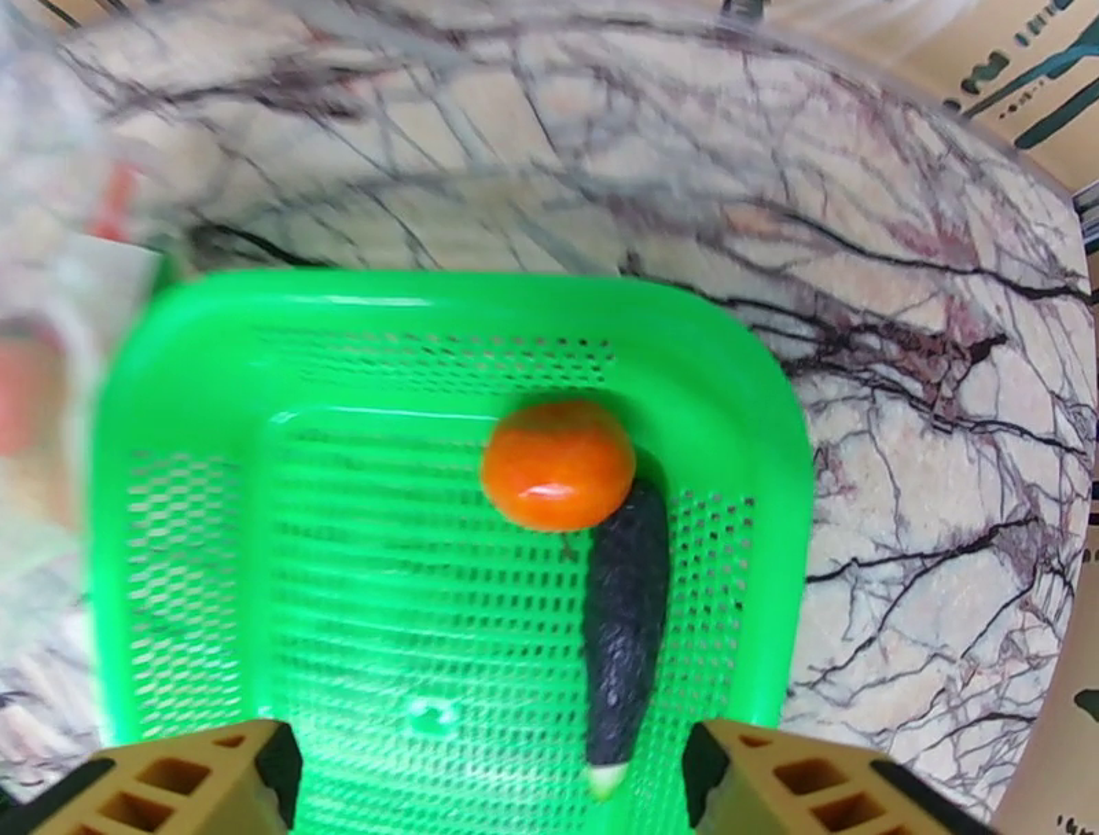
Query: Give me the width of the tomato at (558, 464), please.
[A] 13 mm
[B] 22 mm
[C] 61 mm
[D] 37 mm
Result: C
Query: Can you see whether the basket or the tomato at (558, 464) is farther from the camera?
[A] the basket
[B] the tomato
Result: A
